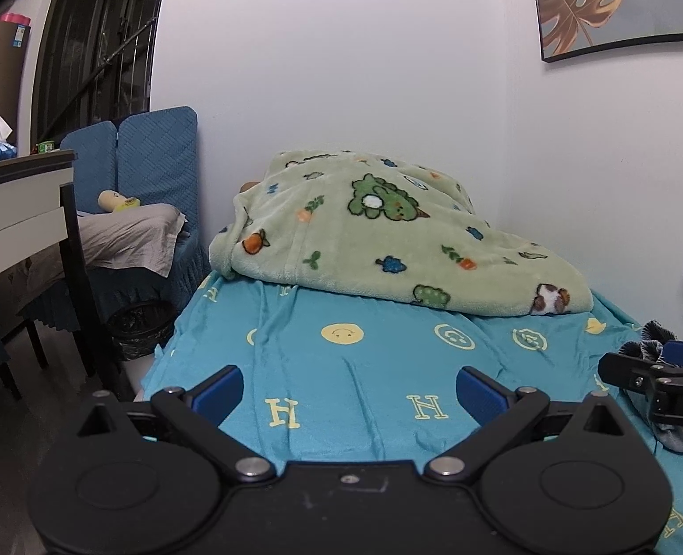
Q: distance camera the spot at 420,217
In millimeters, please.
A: Approximately 752 mm.
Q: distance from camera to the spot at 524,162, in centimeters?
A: The spot at 524,162 sits about 109.5 cm away.
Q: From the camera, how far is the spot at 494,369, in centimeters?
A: It's roughly 45.7 cm from the lens.
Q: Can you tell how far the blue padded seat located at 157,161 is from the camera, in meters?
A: 1.048 m, roughly.
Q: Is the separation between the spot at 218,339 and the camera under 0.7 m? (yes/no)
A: Yes
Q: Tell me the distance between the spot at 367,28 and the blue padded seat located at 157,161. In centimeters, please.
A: ~95.6 cm
